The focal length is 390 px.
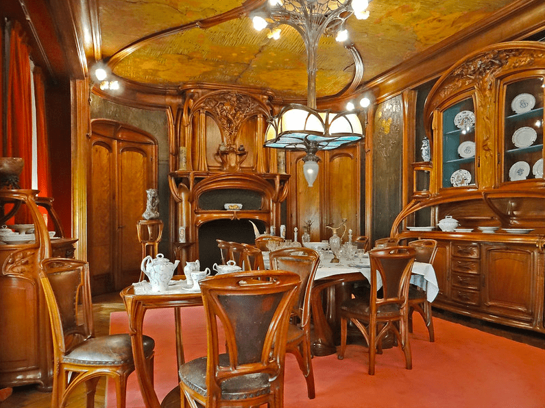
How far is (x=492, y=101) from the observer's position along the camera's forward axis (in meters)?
4.32

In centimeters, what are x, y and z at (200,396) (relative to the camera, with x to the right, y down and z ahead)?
(-31, 84, 168)

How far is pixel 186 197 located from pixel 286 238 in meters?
2.12

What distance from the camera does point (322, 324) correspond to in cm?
331

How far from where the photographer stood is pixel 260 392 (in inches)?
65.8

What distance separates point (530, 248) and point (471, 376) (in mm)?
1672

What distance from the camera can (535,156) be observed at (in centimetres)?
412

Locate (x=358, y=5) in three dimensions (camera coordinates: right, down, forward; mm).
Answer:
(713, -1641, 3188)

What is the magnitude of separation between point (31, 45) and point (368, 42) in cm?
392

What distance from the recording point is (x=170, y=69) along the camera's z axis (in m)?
6.04

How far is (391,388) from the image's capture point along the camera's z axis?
2.61 metres

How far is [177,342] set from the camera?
8.73ft

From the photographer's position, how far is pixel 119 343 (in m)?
2.14

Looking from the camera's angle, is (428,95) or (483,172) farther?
(428,95)

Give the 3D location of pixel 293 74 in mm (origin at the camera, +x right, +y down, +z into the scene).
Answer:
(348, -2120, 6320)

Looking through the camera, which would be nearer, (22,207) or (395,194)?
(22,207)

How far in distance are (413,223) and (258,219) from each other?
2.70 meters

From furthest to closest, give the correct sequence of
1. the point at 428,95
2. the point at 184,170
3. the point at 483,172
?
the point at 184,170 > the point at 428,95 > the point at 483,172

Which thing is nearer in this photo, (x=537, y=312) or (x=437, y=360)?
(x=437, y=360)

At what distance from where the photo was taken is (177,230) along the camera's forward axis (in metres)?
6.80

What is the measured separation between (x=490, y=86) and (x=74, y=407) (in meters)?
4.90

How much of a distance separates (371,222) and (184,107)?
12.6ft

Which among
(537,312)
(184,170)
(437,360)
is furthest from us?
(184,170)
